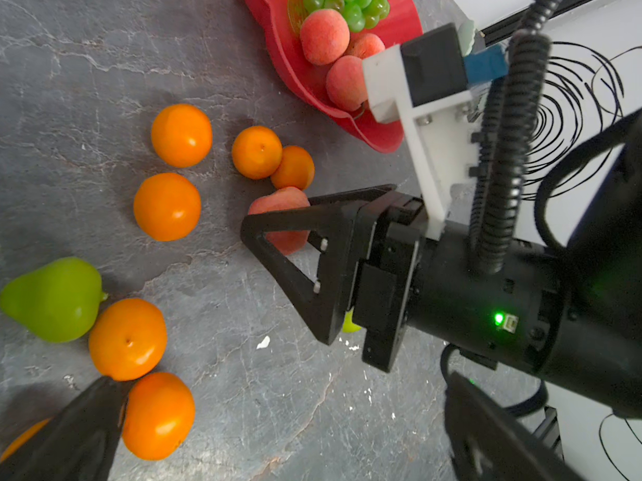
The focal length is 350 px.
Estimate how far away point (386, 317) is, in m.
0.151
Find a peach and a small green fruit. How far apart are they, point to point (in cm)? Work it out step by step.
Peach: pixel (323, 29), depth: about 27.9 cm
Small green fruit: pixel (53, 300), depth: about 13.2 cm
Difference across the image: about 19.9 cm
Depth difference = 27.9 - 13.2 = 14.7 cm
Total distance = sqrt(difference across the image^2 + depth difference^2) = sqrt(19.9^2 + 14.7^2) = 24.7 cm
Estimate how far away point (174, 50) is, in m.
0.220
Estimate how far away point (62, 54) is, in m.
0.175
